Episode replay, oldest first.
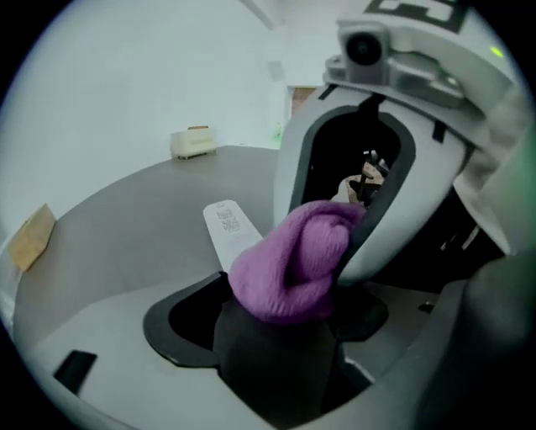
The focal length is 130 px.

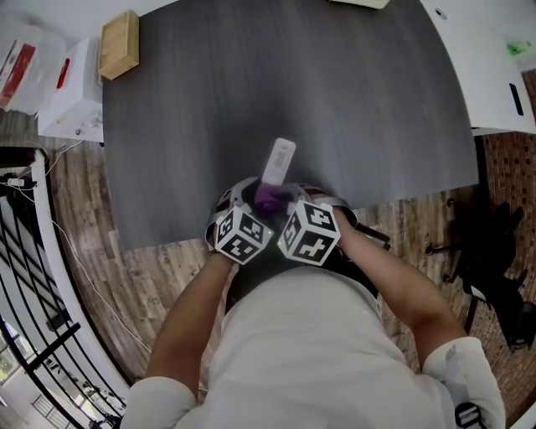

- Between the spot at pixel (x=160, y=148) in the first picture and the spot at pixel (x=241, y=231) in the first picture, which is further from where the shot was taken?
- The spot at pixel (x=160, y=148) in the first picture.
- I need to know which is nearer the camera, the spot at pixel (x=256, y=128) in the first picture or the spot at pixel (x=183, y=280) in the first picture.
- The spot at pixel (x=183, y=280) in the first picture.
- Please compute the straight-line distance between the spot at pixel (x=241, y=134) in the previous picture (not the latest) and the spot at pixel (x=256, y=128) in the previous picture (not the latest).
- 24.2 cm.
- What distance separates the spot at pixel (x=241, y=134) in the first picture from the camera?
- 97.8 cm.
